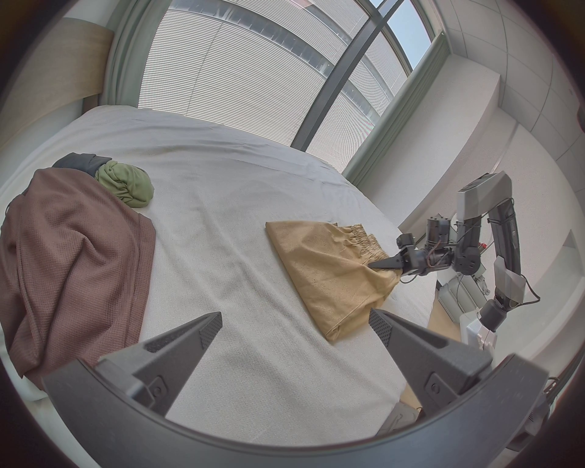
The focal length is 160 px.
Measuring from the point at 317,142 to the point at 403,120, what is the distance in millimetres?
1216

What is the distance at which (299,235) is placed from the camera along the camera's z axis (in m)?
0.319

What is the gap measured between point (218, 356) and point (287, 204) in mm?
391

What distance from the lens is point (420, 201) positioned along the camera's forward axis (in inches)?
60.46

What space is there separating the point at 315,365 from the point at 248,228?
263 mm

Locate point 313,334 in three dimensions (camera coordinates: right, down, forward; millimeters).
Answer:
(31, 151, 212)

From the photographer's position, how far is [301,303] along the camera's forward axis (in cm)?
24.6

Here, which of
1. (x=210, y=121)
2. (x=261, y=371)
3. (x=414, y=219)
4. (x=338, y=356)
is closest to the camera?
(x=261, y=371)

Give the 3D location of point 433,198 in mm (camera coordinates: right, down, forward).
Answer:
(1875, -478, 1637)

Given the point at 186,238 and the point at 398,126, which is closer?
the point at 186,238

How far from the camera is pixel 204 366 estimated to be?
0.124 meters

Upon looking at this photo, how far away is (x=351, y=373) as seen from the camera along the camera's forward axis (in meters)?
0.184

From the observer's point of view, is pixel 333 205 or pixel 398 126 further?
pixel 398 126

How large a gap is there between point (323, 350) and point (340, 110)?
5.865 ft

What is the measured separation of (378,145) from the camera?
5.300 feet

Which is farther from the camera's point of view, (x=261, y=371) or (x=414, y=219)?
(x=414, y=219)

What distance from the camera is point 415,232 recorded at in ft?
6.408

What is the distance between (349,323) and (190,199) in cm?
37.9

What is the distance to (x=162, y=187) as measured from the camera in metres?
0.265

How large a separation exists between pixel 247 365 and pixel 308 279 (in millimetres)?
158

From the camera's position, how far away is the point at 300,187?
60.8cm

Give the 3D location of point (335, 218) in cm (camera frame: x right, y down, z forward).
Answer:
(15.3, -5.6, 54.7)

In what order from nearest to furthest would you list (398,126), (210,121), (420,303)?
(420,303) < (210,121) < (398,126)
